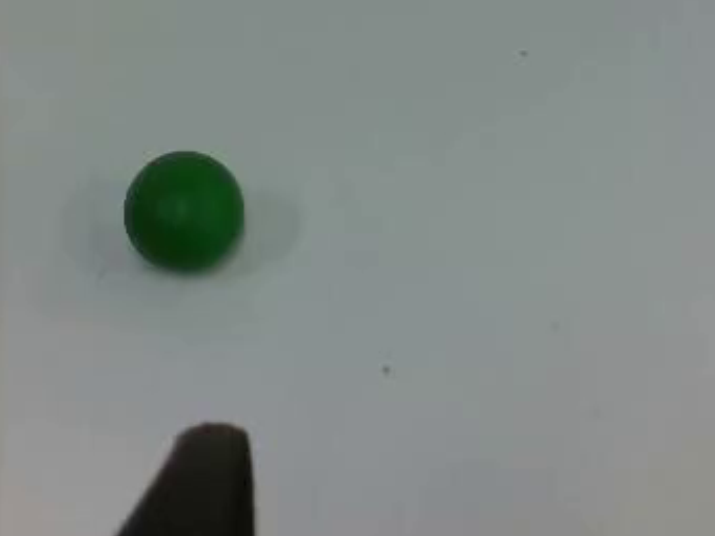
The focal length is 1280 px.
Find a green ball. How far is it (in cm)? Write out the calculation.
Position in the image: (181, 204)
Endpoints: (184, 152), (184, 270)
Apparent size = 270 − 152 = 118 px
Real size ≈ 4.3 cm
Depth = focal length × real size / apparent size = 1280 × 4.3 / 118 = 46.6 cm
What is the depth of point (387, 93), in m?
0.543
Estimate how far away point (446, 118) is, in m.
0.533
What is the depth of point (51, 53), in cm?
56.2
